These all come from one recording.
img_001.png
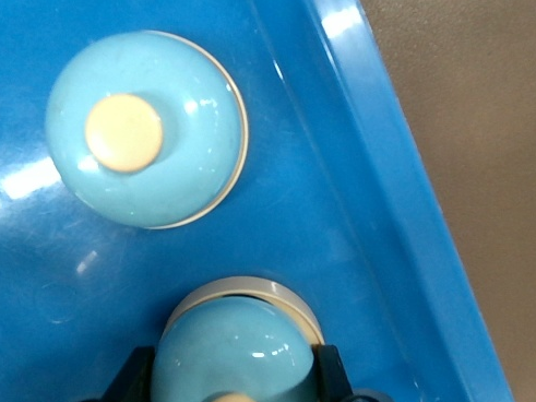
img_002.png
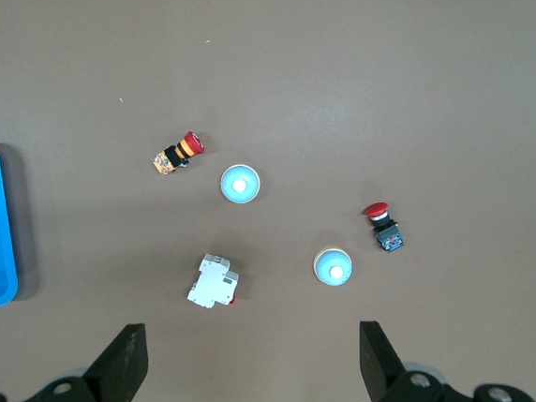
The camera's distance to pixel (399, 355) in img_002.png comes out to 25 inches.
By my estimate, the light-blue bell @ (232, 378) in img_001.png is 5 inches from the camera.
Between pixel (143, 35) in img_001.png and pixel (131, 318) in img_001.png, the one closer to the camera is pixel (143, 35) in img_001.png.
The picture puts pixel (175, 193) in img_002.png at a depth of 24 inches.
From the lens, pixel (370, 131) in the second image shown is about 23 inches away.
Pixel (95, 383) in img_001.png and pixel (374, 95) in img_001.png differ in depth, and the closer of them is pixel (374, 95) in img_001.png.
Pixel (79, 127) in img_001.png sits 4 inches from the camera.
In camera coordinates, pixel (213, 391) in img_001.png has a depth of 5 inches.
